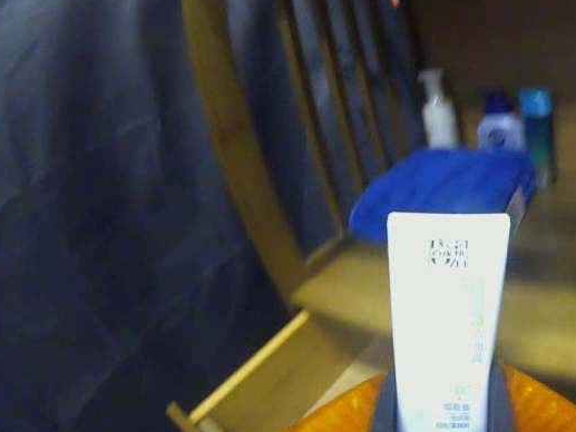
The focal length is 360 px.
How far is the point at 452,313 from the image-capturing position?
101mm

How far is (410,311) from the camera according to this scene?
107 millimetres

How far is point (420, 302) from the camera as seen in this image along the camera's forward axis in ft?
0.347

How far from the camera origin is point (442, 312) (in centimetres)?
10.2

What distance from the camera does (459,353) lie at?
99mm

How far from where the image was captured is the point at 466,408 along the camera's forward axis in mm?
96

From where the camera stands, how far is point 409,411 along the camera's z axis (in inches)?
4.13
